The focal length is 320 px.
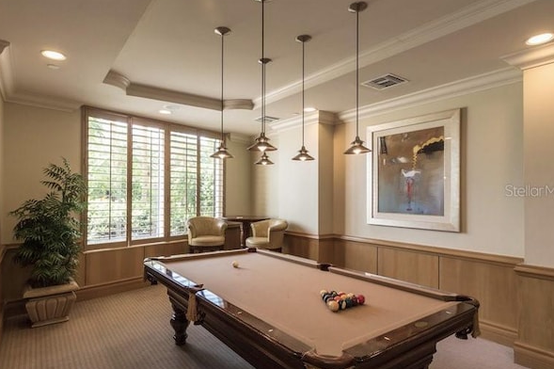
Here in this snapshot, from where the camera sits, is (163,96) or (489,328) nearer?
(489,328)

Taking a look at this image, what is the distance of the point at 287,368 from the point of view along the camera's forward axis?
1.34 metres

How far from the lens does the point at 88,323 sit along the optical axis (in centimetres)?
366

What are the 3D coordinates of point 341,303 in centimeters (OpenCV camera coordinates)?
(37, 69, 184)

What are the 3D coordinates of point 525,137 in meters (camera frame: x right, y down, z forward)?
(2.27, -0.42, 2.97)

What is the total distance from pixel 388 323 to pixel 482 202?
259 centimetres

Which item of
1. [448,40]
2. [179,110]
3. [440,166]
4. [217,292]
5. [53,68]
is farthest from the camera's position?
[179,110]

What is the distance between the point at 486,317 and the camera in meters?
3.45

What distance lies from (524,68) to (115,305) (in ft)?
17.6

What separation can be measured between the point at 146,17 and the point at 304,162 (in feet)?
10.7

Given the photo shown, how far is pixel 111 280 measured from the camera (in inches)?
187

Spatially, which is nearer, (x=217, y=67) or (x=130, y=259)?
(x=217, y=67)

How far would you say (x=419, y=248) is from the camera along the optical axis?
13.2 ft

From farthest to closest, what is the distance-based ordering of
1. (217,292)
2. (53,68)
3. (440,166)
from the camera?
(440,166) > (53,68) > (217,292)

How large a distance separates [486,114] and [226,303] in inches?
135

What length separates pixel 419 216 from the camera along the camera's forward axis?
13.4 feet

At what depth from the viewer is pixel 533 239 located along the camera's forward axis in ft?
9.47

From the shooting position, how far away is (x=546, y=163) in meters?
2.85

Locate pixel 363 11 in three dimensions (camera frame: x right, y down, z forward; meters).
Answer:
(0.66, -1.32, 2.49)

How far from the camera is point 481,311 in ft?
11.5

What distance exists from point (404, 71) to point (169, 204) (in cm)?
416

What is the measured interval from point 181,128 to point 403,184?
12.7ft
